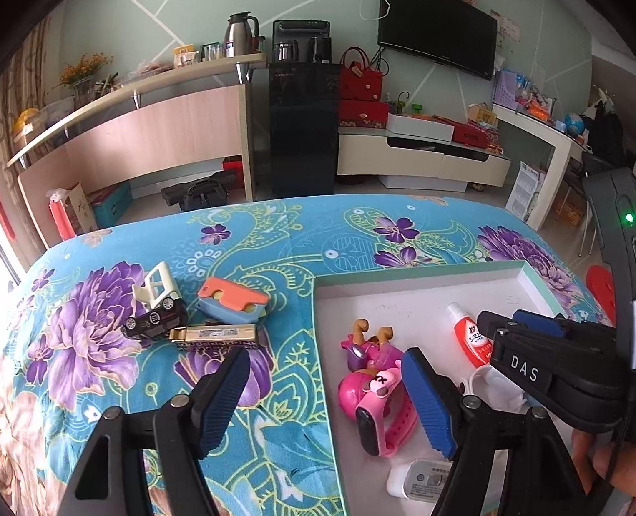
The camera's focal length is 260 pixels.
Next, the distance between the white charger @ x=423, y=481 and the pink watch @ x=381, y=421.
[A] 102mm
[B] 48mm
[B]

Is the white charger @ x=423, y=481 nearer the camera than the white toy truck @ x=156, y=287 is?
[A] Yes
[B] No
[A]

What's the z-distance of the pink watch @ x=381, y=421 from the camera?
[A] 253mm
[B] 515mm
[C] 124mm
[C]

